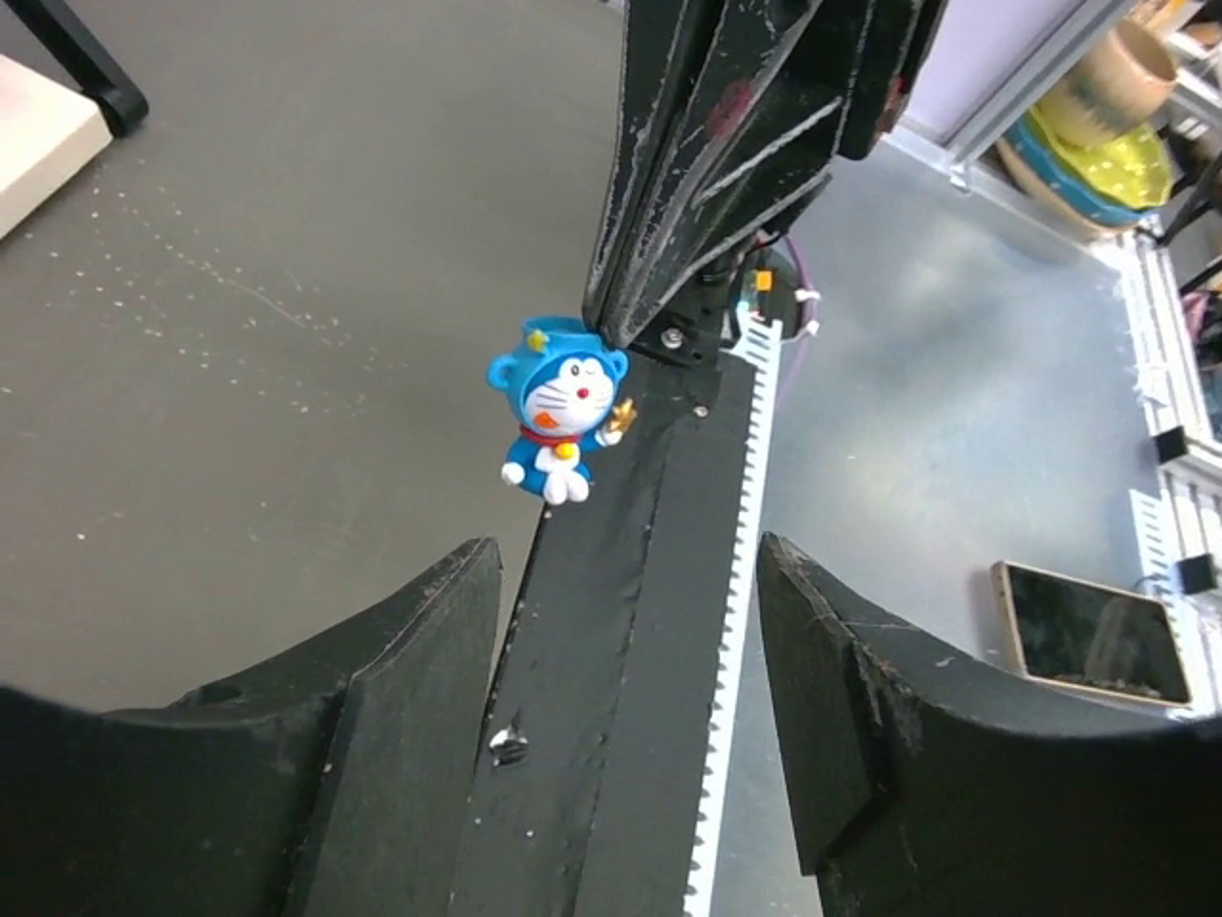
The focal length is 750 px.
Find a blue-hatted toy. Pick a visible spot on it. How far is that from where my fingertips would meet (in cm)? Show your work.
Where the fingertips would meet: pixel (625, 556), depth ≈ 14.9 cm
Blue-hatted toy: pixel (562, 377), depth ≈ 17.9 cm
Forward = object depth - fingertip depth = 17.9 - 14.9 = 3.0 cm
Right of the fingertips ≈ -1.5 cm
Down from the fingertips ≈ -3.9 cm
Total distance = √(forward² + right² + down²) = √(3.0² + (-1.5)² + (-3.9)²) = 5.1 cm
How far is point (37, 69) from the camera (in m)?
0.402
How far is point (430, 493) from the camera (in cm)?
39.0
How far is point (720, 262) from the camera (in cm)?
50.0
